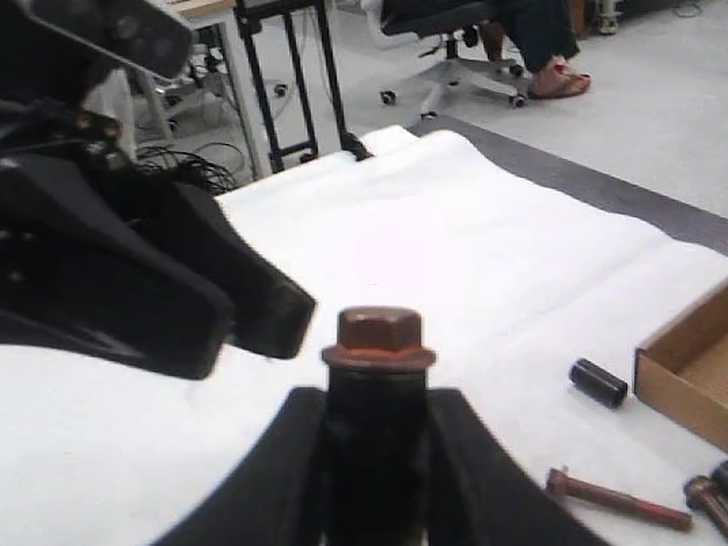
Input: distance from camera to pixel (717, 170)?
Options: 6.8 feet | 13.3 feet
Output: 6.8 feet
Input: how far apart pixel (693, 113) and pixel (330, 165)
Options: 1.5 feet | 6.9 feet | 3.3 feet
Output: 6.9 feet
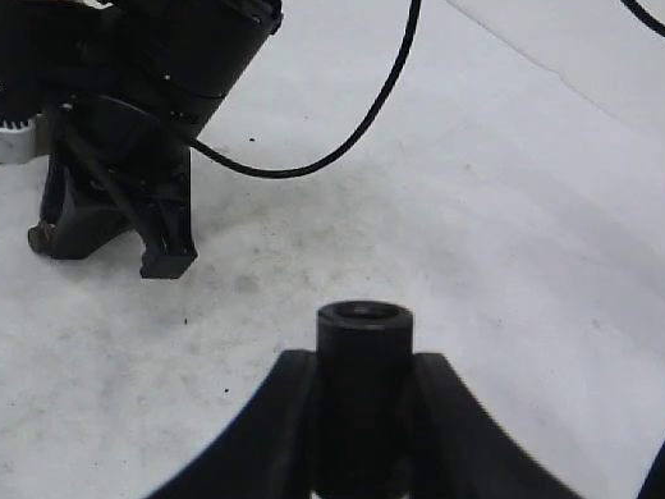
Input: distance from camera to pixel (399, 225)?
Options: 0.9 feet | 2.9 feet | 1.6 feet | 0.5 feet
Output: 1.6 feet
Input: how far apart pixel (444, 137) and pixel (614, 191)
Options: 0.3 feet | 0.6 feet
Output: 0.6 feet
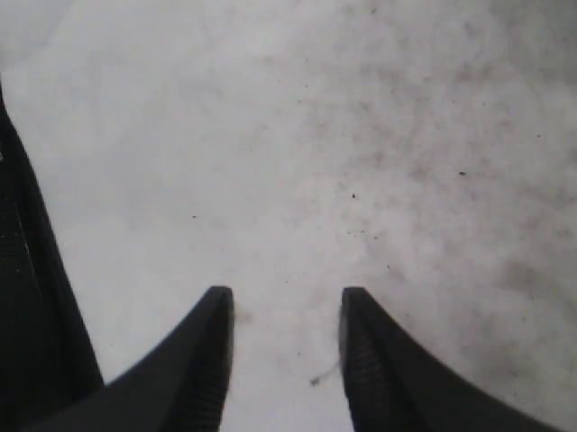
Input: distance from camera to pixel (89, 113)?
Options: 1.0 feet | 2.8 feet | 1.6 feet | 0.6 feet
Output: 1.0 feet
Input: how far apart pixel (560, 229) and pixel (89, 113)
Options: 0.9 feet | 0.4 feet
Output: 0.9 feet
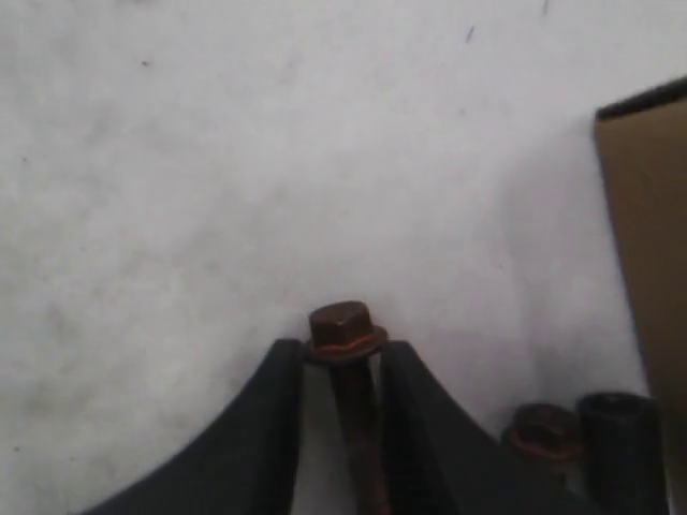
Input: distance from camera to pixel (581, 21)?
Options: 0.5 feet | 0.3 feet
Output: 0.5 feet
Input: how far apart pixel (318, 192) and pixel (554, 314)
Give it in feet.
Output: 0.2 feet
